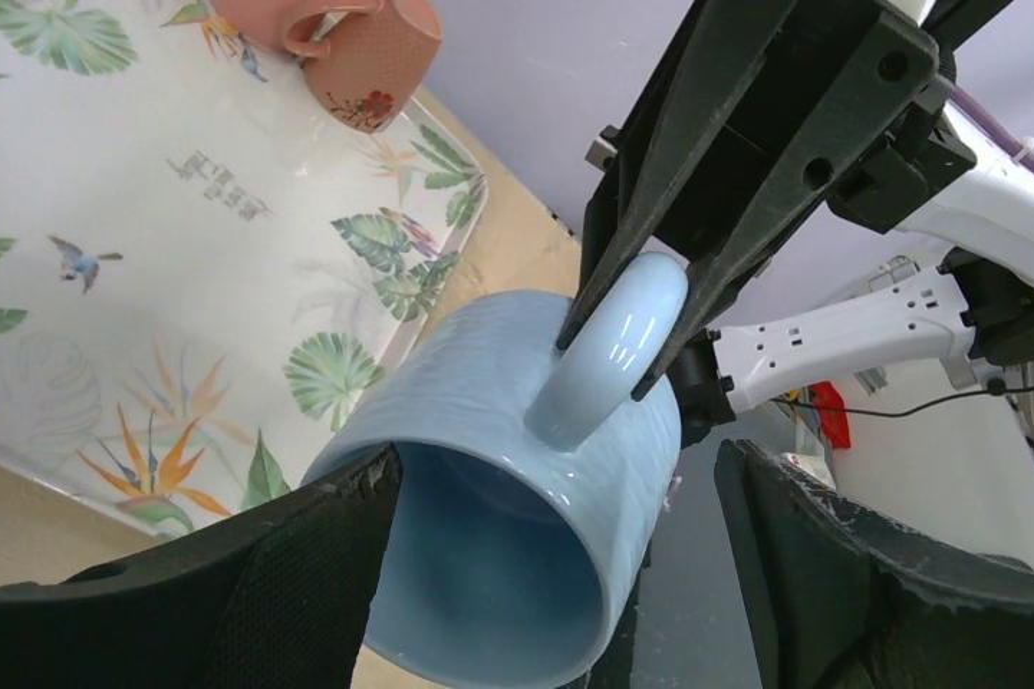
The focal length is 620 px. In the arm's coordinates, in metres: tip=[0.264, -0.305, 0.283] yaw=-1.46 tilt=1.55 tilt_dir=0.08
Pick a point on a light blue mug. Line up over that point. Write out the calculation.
Light blue mug: pixel (537, 455)
Going straight down, the gripper lands at: (571, 454)
Offset right in the image ≈ -0.012 m
Offset up in the image ≈ -0.006 m
Image right, in the arm's axes = (cos(yaw), sin(yaw)) = (cos(-1.46), sin(-1.46)) = (0.111, -0.994)
Image up, in the arm's axes = (-sin(yaw), cos(yaw)) = (0.994, 0.111)
Move = offset right · image right + offset up · image up = -0.012 · (0.111, -0.994) + (-0.006) · (0.994, 0.111) = (-0.007, 0.011) m
Target = tip + move = (0.264, -0.305) + (-0.007, 0.011) = (0.257, -0.294) m
Distance to move = √((-0.007)² + 0.011²) = 0.013 m
Lined up to begin with (within 0.02 m)? 0.013 < 0.02, so yes
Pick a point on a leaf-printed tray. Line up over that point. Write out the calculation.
Leaf-printed tray: pixel (224, 237)
Going straight down, the gripper lands at: (571, 454)
Offset right in the image ≈ -0.075 m
Offset up in the image ≈ 0.234 m
Image right, in the arm's axes = (cos(yaw), sin(yaw)) = (cos(-1.46), sin(-1.46)) = (0.111, -0.994)
Image up, in the arm's axes = (-sin(yaw), cos(yaw)) = (0.994, 0.111)
Move = offset right · image right + offset up · image up = -0.075 · (0.111, -0.994) + 0.234 · (0.994, 0.111) = (0.224, 0.101) m
Target = tip + move = (0.264, -0.305) + (0.224, 0.101) = (0.488, -0.204) m
Distance to move = √(0.224² + 0.101²) = 0.246 m
Lined up to begin with (within 0.02 m)? 0.246 ≥ 0.02, so no
